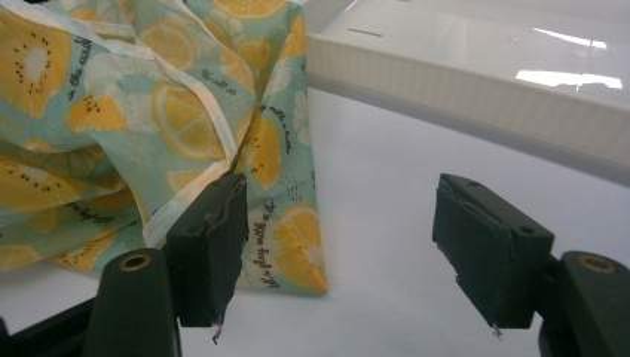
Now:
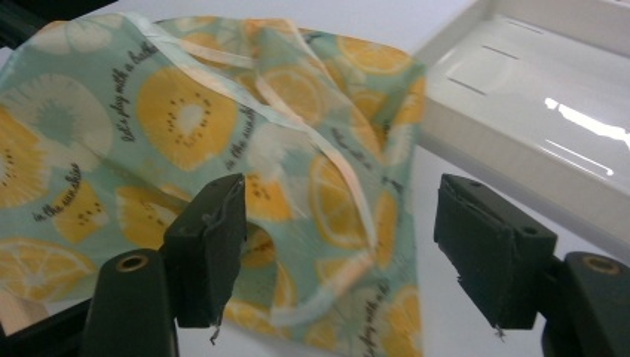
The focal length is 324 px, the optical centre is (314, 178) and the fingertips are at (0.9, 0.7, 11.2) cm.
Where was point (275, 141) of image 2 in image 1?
[111, 64]
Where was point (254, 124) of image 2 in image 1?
[91, 52]
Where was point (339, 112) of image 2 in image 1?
[210, 53]
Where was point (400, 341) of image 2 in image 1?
[295, 257]
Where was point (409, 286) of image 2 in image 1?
[301, 205]
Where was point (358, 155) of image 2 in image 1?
[222, 83]
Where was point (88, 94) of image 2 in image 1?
out of view
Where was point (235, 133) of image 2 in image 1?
[72, 63]
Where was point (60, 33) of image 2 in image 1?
out of view
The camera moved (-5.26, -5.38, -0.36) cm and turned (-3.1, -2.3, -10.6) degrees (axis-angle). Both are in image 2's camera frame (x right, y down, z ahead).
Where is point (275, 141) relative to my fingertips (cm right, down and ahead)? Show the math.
Same point in image 1: (111, 64)
Lens distortion: small
Without the rotation = (111, 64) rotated by (3.1, 2.3, 10.6) degrees = (150, 12)
Parallax in y = 12 − 141 = -129 px
Pixels from centre = 12 − 178 = -166 px
Depth = (focal length × move down − pixels from centre × move ahead) ÷ parallax = (324 × (-5.38) − (-166) × (-0.36)) ÷ (-129) = (-1743.12 − 59.76) ÷ (-129) = -1802.88 ÷ (-129) = 14.0 cm
Right of the camera = (x − centre x) × depth ÷ focal length = (275 − 314) × 14.0 ÷ 324 = -1.7 cm
Down from the camera = (y − centre y) × depth ÷ focal length = (141 − 178) × 14.0 ÷ 324 = -1.6 cm
Offset = (right, down, depth) − fingertips = (-1.7, -1.6, 14.0) − (0.9, 0.7, 11.2) = (-2.6, -2.3, 2.8) cm
Would the fingertips close on that exact spot? no
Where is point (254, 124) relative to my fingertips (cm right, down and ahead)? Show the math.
Same point in image 1: (91, 52)
Lens distortion: small
Without the rotation = (91, 52) rotated by (3.1, 2.3, 10.6) degrees = (132, -3)
Parallax in y = -3 − 124 = -127 px
Pixels from centre = -3 − 178 = -181 px
Depth = (focal length × move down − pixels from centre × move ahead) ÷ parallax = (324 × (-5.38) − (-181) × (-0.36)) ÷ (-127) = (-1743.12 − 65.16) ÷ (-127) = -1808.28 ÷ (-127) = 14.2 cm
Right of the camera = (x − centre x) × depth ÷ focal length = (254 − 314) × 14.2 ÷ 324 = -2.6 cm
Down from the camera = (y − centre y) × depth ÷ focal length = (124 − 178) × 14.2 ÷ 324 = -2.4 cm
Offset = (right, down, depth) − fingertips = (-2.6, -2.4, 14.2) − (0.9, 0.7, 11.2) = (-3.5, -3.1, 3.0) cm
Would the fingertips close on that exact spot? no
